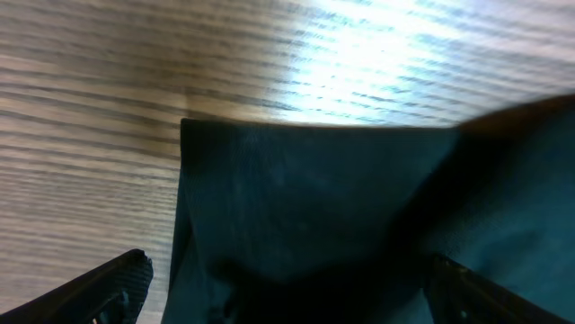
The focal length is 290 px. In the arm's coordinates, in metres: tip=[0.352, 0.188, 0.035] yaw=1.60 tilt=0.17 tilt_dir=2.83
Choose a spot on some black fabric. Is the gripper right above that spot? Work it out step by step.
Black fabric: pixel (320, 208)
Going straight down, the gripper lands at: (281, 209)
Error right in the image ≈ 0.019 m
Error up in the image ≈ -0.001 m
Image right, in the arm's axes = (cos(yaw), sin(yaw)) = (cos(1.60), sin(1.60)) = (-0.029, 1.000)
Image up, in the arm's axes = (-sin(yaw), cos(yaw)) = (-1.000, -0.029)
Move = error right × image right + error up × image up = 0.019 × (-0.029, 1.000) + (-0.001) × (-1.000, -0.029) = (0.000, 0.019) m
New position = tip + move = (0.352, 0.188) + (0.000, 0.019) = (0.352, 0.207) m
Length of the move = √(0.000² + 0.019²) = 0.019 m
Lined up (within 0.02 m)? 0.019 < 0.02, so yes
